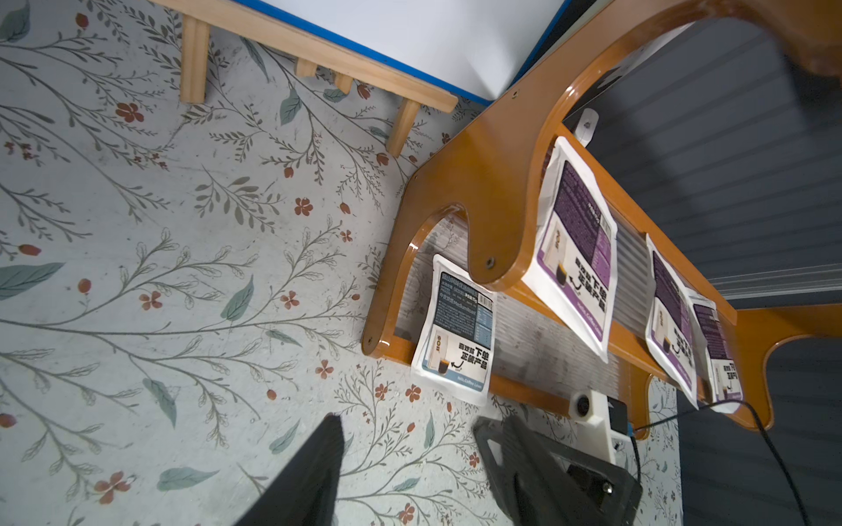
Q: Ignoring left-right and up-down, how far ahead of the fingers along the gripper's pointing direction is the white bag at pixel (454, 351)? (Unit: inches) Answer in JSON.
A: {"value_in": 6.2}
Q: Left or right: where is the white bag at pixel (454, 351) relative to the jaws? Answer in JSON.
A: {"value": "right"}
